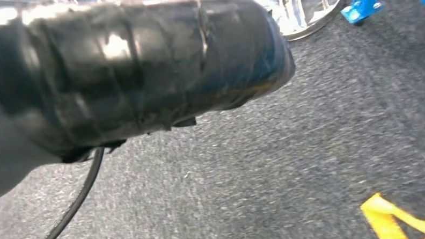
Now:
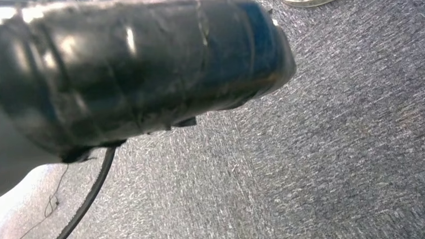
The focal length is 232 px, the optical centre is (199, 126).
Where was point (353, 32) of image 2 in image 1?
[302, 70]
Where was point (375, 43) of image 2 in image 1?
[318, 83]
